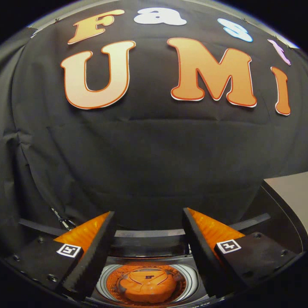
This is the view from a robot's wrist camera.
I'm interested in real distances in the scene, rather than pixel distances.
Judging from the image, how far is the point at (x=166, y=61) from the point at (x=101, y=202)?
81.2 cm
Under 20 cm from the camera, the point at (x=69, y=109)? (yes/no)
no
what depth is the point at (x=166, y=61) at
38.5 cm
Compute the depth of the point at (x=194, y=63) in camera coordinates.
37.9 cm
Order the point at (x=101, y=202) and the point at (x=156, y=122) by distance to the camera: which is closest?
the point at (x=156, y=122)
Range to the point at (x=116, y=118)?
48.5 cm
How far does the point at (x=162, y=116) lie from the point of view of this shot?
47.6 cm
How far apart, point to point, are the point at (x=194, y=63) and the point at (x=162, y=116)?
27.2 cm
